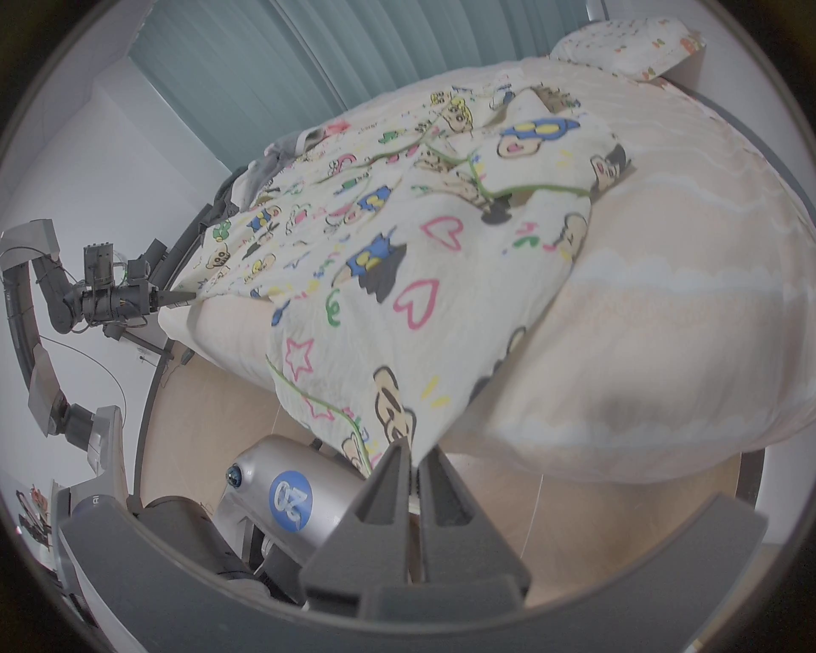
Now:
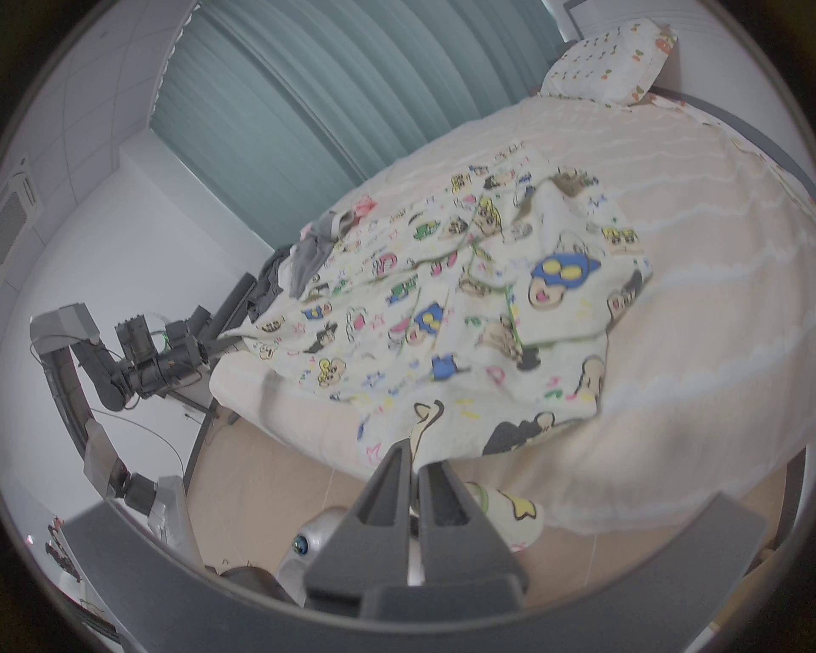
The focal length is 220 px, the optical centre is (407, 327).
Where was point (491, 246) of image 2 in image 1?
[457, 141]
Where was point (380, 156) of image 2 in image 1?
[366, 88]
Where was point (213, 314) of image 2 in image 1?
[169, 248]
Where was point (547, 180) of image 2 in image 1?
[528, 89]
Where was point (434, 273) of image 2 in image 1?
[390, 162]
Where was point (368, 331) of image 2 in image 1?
[308, 222]
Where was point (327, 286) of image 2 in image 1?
[278, 189]
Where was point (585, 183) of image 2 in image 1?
[567, 104]
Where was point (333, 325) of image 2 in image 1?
[275, 225]
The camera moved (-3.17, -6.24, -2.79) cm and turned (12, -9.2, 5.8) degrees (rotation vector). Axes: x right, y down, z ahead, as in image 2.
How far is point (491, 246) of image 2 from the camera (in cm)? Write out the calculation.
Match in image 1: (457, 141)
Lens distortion: too large to triangulate
Depth by eye ~ 23.5 cm
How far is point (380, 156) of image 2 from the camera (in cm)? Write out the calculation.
Match in image 1: (366, 88)
Lens distortion: too large to triangulate
Depth by eye ~ 137.5 cm
